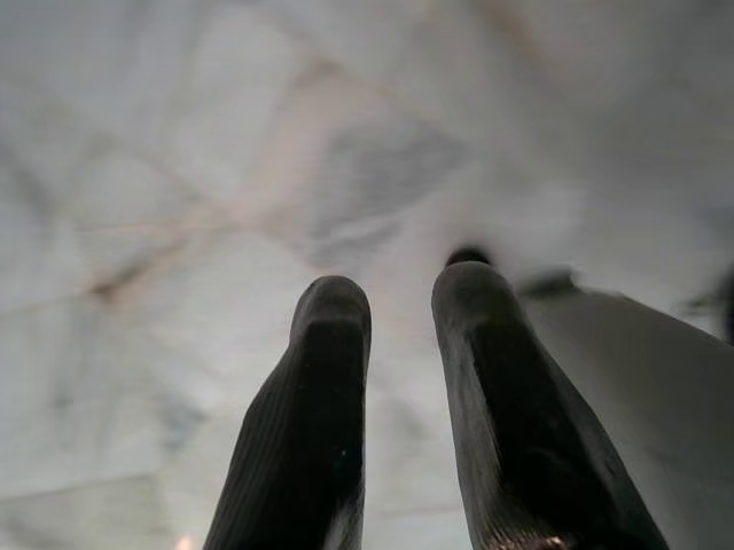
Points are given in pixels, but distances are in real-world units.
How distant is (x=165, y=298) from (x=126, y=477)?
34.1 cm

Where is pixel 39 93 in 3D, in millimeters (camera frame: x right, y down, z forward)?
(-599, -324, 841)

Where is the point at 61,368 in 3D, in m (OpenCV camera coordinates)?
(-0.563, 0.174, 0.844)

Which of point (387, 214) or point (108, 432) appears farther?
point (108, 432)

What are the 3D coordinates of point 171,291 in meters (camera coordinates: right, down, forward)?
(-0.335, 0.032, 0.783)

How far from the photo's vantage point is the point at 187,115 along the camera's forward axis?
0.783 meters

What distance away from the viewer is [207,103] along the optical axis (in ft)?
2.539

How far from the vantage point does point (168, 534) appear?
0.828 meters

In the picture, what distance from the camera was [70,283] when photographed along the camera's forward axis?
0.826 metres

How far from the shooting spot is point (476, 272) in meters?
0.093

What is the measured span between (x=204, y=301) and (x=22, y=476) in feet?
1.773

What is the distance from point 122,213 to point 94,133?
0.156 metres

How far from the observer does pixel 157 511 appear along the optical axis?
2.713ft

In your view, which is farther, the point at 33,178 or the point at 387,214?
the point at 33,178

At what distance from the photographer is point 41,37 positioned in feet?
2.760

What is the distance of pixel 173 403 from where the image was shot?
79.6cm

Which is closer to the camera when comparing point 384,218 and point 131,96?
point 384,218

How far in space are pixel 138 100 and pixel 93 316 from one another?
1.271ft

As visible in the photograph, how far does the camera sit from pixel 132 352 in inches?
31.74

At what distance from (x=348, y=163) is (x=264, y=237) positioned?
177 millimetres

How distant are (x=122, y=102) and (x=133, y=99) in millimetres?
24
